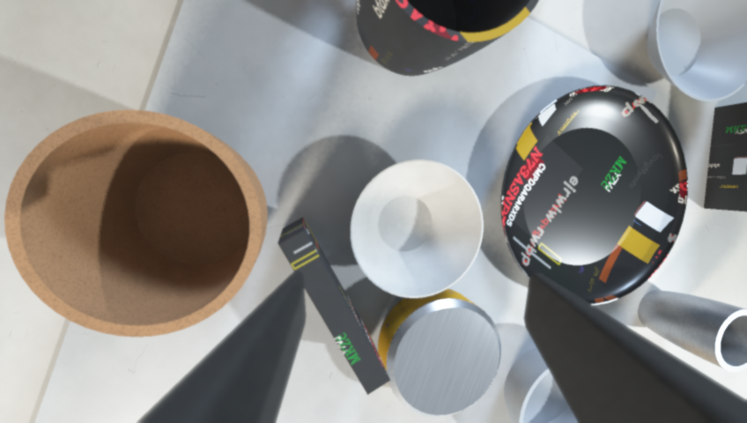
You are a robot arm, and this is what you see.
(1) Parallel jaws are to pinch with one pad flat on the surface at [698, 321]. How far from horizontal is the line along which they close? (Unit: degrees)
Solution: 1
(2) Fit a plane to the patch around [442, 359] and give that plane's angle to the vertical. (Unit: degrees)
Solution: 90
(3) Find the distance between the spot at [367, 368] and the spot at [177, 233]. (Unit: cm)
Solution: 14.4
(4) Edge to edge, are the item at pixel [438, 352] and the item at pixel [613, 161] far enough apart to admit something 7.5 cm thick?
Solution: No
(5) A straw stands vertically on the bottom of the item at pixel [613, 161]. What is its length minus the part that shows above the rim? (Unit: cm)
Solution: 1.6
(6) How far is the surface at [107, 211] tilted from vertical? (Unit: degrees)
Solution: 7
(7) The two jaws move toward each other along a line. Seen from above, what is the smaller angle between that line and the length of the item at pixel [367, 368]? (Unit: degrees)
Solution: 62
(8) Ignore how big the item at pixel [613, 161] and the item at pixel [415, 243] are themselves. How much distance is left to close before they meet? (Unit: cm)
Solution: 3.1
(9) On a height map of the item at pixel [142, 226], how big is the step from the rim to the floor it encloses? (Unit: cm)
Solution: 7.9
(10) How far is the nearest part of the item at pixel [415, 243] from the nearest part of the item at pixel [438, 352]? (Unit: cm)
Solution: 0.8
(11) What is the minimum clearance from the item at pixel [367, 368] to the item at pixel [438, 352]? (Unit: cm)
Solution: 0.4
